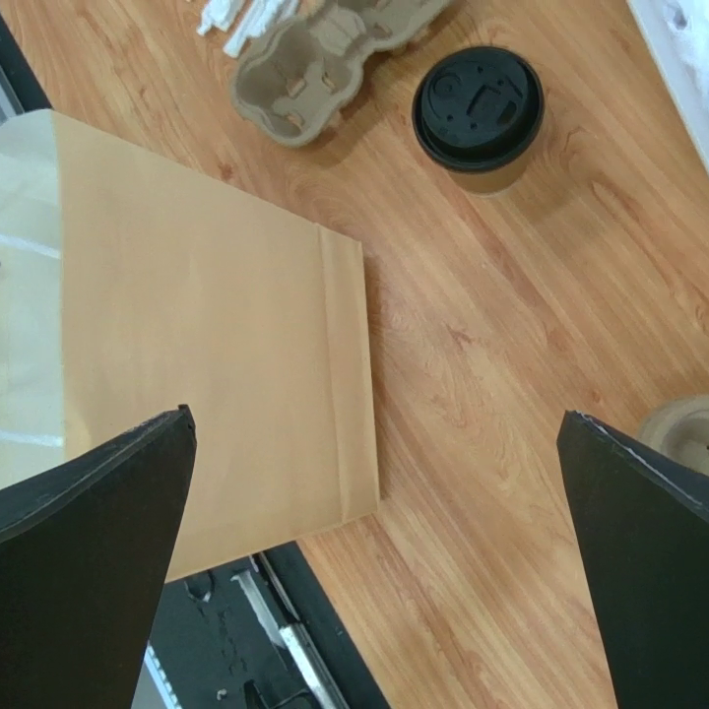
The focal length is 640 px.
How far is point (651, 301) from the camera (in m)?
0.473
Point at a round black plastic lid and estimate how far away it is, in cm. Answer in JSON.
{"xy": [479, 95], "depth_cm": 42.2}
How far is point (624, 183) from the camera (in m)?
0.489
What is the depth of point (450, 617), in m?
0.480
